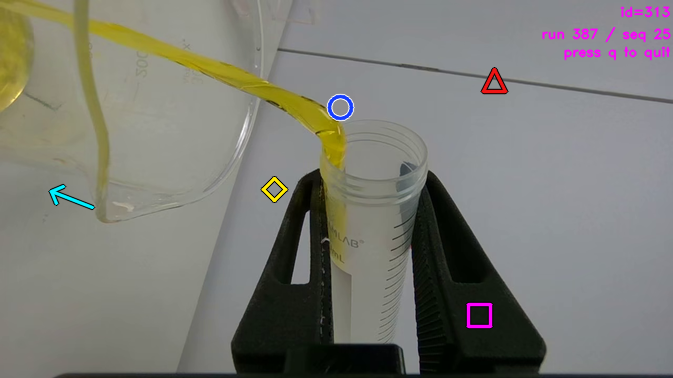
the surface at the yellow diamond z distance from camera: 378 millimeters.
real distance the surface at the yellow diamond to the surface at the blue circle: 122 millimeters.
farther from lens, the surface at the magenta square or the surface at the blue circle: The surface at the blue circle.
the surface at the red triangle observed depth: 388 millimeters.
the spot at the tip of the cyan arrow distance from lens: 165 millimeters.
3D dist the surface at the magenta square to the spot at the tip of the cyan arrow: 196 millimeters.
